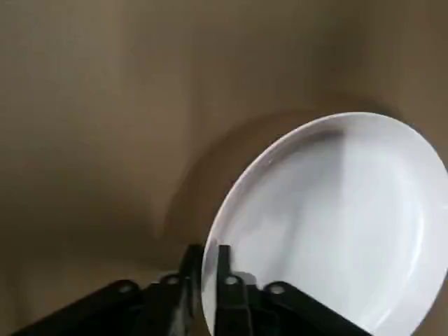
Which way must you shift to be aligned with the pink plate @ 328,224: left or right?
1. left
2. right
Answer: 2.
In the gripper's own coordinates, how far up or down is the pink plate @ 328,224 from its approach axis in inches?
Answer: 0.4 in up
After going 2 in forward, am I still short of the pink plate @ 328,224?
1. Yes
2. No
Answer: 2.
